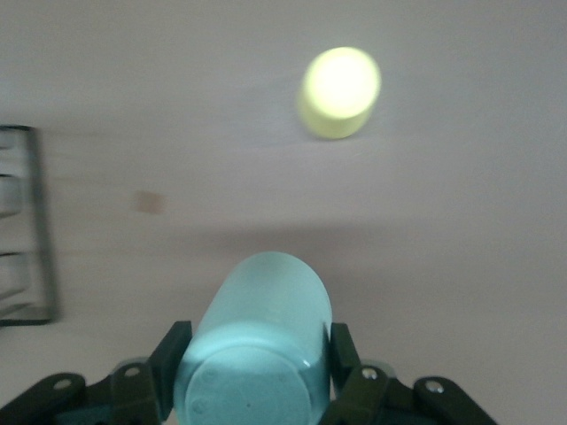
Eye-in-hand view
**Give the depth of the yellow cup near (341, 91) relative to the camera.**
28 cm

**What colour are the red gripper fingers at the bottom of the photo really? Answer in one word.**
Black

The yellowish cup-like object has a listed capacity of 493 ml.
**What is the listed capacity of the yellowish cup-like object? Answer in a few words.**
493 ml

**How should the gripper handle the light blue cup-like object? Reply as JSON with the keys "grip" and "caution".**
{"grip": "hold it gently from both sides", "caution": "avoid squeezing hard enough to dent it"}

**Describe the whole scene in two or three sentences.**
A black two-fingered gripper holds a light blue, cup-like object over a plain pale surface. A yellowish-green cup-like object sits further away towards the upper right. Part of a dark-framed rack or tray shows at the left edge.

